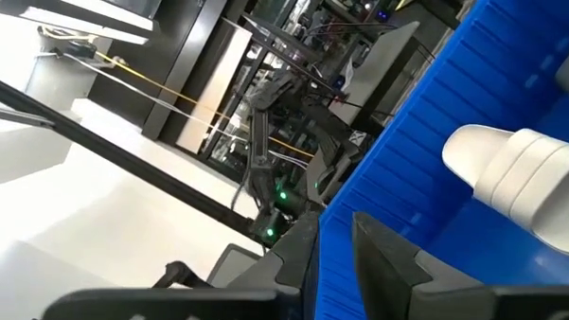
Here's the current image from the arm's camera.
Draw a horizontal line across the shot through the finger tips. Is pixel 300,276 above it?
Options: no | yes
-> no
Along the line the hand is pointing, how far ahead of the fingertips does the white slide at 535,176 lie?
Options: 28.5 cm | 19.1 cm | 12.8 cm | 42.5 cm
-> 19.1 cm
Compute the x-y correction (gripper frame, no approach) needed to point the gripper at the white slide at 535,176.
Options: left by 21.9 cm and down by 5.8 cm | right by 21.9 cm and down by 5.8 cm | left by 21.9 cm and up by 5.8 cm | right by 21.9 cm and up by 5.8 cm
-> right by 21.9 cm and down by 5.8 cm
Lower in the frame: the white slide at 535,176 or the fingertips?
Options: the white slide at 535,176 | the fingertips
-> the fingertips
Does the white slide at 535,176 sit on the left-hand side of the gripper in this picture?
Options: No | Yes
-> No
